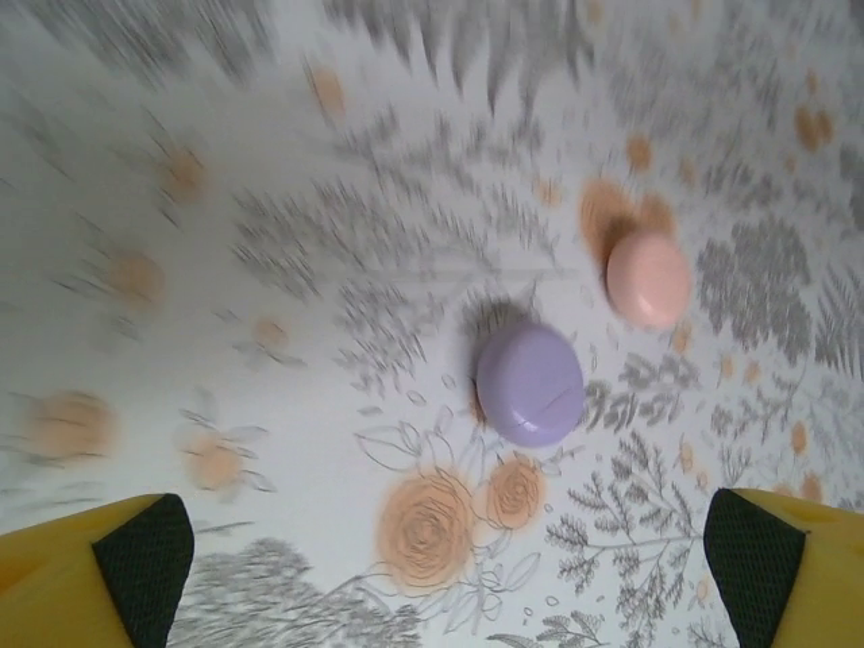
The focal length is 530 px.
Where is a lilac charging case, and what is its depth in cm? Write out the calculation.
Pixel: (529, 371)
Opposite edges: (530, 321), (530, 446)
Size in pixels = 446 - 321 = 125 px
True size: about 4.8 cm
Distance = focal length * true size / size in pixels = 530 * 4.8 / 125 = 20.4 cm
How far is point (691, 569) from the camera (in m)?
0.27
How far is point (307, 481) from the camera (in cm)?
16.8
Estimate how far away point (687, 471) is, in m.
0.28
